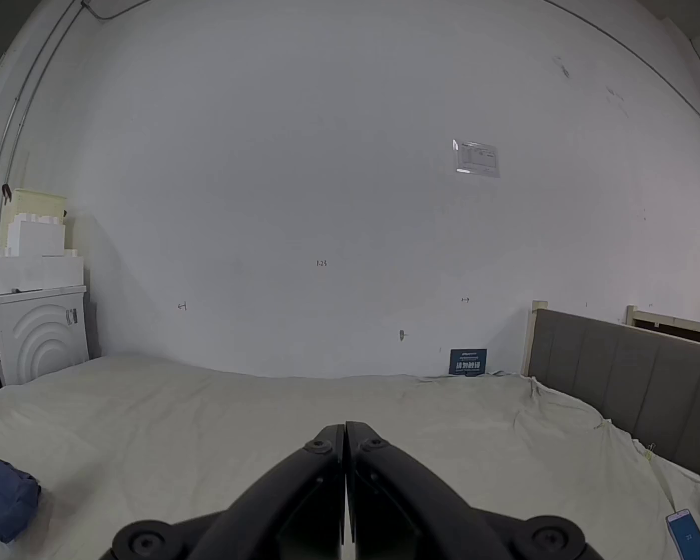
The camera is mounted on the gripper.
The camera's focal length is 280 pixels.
Prompt: What's the camera depth reading for point (259, 355)? Answer in a sentence.
Response: In camera coordinates, point (259, 355) has a depth of 1138 millimetres.

Prompt: Tell me the distance from the camera to point (505, 172). Answer in a sentence.
Response: From the lens, point (505, 172) is about 1136 millimetres away.

Prompt: Guess how far point (249, 319) is from the lens. Answer in a sentence.
Response: The range from the camera to point (249, 319) is 1139 millimetres.

Prompt: If I'm looking through this camera, how far away is point (309, 313)? Answer in a sentence.
Response: The image puts point (309, 313) at a depth of 1140 millimetres.

